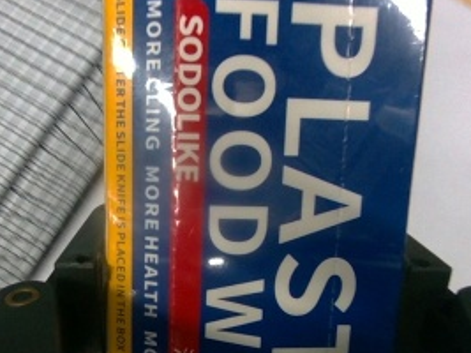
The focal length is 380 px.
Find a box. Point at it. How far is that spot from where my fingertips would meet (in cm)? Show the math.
Where the fingertips would meet: at (223, 232), depth ≈ 11.2 cm
Box: at (263, 89), depth ≈ 5.5 cm
Ahead = object depth − fingertip depth = 5.5 − 11.2 = -5.7 cm
Right of the fingertips ≈ 0.1 cm
Down from the fingertips ≈ -2.4 cm
Distance = √(ahead² + right² + down²) = √((-5.7)² + 0.1² + (-2.4)²) = 6.2 cm
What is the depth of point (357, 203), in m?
0.059
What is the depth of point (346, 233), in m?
0.059
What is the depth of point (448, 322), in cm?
6.4
